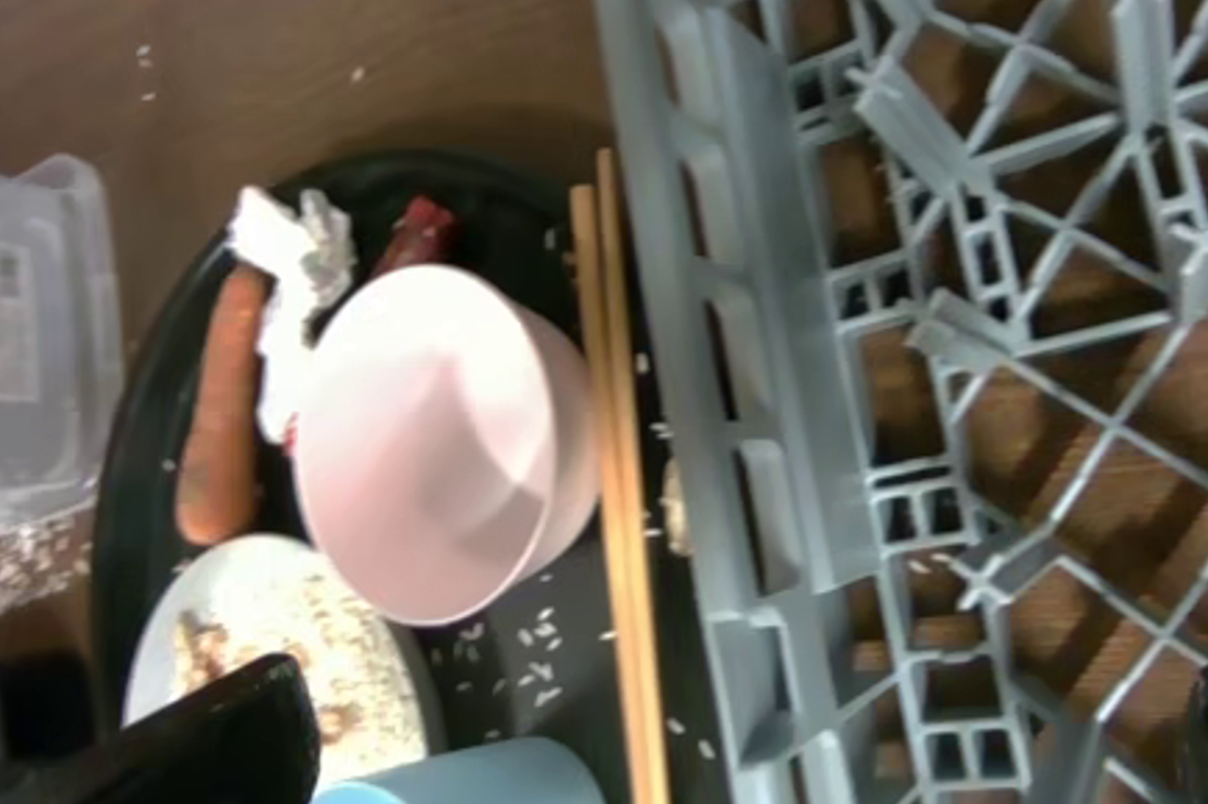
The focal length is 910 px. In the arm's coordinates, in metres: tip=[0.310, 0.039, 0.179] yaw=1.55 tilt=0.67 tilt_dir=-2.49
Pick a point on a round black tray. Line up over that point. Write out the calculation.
Round black tray: at (510, 240)
Where the gripper would land: (1021, 544)
Gap right in the image: about -0.189 m
Gap up in the image: about 0.107 m
Image right, in the arm's axes = (cos(yaw), sin(yaw)) = (cos(1.55), sin(1.55)) = (0.021, 1.000)
Image up, in the arm's axes = (-sin(yaw), cos(yaw)) = (-1.000, 0.021)
Move = gap right * image right + gap up * image up = -0.189 * (0.021, 1.000) + 0.107 * (-1.000, 0.021) = (-0.111, -0.187) m
Goal = tip + move = (0.310, 0.039) + (-0.111, -0.187) = (0.199, -0.148) m
Length of the move = sqrt((-0.111)^2 + (-0.187)^2) = 0.217 m
Lined up to begin with (within 0.02 m)? 0.217 >= 0.02, so no
